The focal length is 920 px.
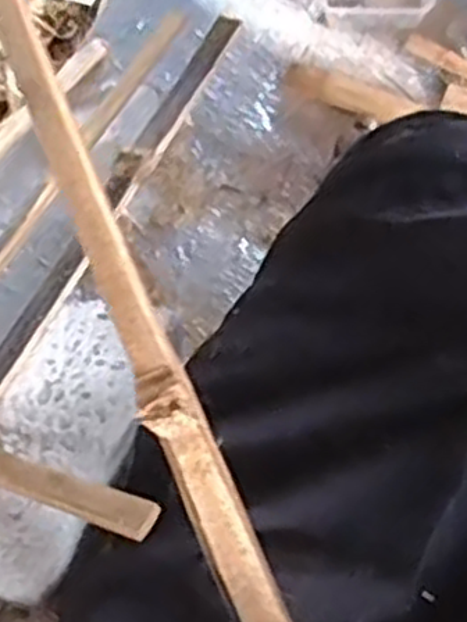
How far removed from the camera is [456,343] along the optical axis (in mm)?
532

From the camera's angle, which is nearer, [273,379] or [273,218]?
[273,379]

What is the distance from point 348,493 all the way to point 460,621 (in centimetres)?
9.9

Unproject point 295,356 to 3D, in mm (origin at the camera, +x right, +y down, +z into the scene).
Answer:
(39, 29, 579)

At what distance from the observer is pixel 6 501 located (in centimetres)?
63.0

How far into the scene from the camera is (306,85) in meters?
0.84

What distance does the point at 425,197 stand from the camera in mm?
559

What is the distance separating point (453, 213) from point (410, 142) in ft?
0.24

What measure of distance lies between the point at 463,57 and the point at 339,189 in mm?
308

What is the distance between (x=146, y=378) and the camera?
378 millimetres

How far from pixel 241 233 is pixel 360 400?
0.29 m

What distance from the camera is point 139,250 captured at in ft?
2.66

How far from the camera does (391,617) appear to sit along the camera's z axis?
530mm

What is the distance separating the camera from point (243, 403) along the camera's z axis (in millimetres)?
598

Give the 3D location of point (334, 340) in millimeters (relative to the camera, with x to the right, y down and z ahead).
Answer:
(62, 19, 565)

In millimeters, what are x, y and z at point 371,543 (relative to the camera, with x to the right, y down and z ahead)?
(83, 139, 536)

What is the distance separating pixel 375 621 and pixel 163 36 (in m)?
0.56

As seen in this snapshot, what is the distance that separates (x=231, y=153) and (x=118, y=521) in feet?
1.24

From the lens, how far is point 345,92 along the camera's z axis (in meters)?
0.83
